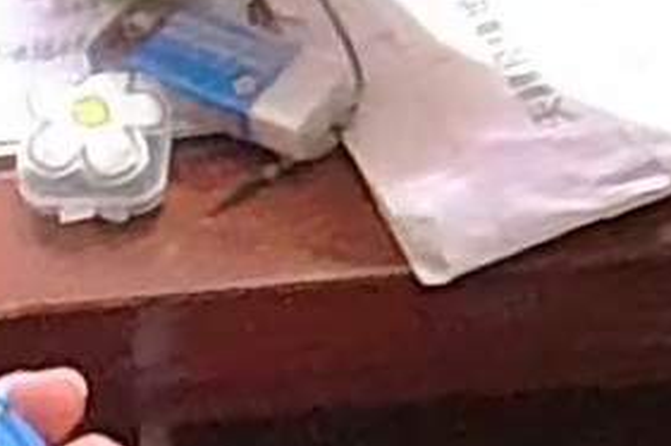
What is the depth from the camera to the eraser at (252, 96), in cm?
36.4
